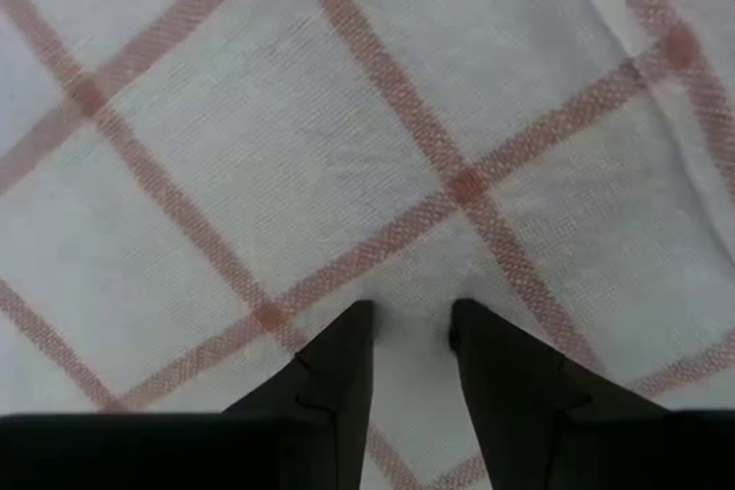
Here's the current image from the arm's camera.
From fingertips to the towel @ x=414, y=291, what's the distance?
roughly 1.1 cm
